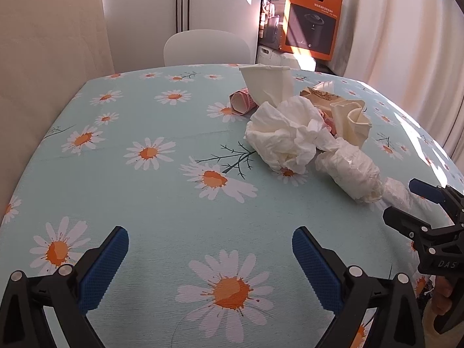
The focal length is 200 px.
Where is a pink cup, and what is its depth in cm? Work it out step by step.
Location: (242, 103)
Edge pixels: (234, 91), (248, 113)
Apparent span = √((248 - 234)² + (113 - 91)²) = 26 px
True span ≈ 3.4 cm
Distance = focal length × true span / apparent span = 200 × 3.4 / 26 = 26.2 cm
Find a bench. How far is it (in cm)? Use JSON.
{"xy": [151, 208], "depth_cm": 15.5}
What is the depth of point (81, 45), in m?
0.357
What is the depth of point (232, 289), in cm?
11.0
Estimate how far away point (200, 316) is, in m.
0.097
